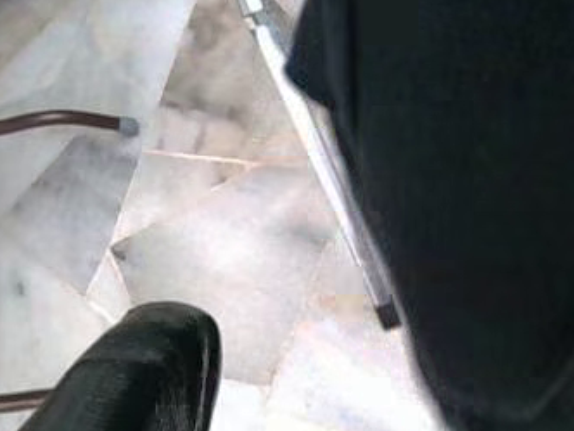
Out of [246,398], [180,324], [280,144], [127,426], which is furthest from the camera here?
[280,144]

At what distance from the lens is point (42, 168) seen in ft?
3.695

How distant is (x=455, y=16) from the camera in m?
0.085

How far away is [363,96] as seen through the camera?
0.328 feet

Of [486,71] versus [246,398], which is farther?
[246,398]

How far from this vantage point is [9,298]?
3.298 ft

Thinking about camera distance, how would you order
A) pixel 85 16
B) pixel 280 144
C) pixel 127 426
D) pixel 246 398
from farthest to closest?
pixel 85 16 → pixel 280 144 → pixel 246 398 → pixel 127 426

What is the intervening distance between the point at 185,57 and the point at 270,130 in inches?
9.20

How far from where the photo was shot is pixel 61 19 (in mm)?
1324

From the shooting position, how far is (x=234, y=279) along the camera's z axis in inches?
35.27

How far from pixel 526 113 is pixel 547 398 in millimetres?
48

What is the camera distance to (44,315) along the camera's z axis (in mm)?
967

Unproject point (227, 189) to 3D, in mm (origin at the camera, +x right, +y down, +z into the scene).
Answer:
(-79, -33, 980)

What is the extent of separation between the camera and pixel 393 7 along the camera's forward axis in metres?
0.090

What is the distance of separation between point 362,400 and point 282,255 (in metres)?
0.222

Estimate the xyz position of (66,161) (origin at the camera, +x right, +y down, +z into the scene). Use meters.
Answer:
(-0.331, -0.077, 1.118)

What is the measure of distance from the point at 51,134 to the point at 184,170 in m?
0.271

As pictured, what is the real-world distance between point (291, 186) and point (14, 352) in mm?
425

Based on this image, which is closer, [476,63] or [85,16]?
[476,63]

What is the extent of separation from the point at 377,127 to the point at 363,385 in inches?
27.54

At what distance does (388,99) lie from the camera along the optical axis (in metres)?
0.097

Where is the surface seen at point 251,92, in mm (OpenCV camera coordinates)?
(-49, -177, 1064)

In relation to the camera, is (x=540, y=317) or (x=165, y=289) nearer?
(x=540, y=317)
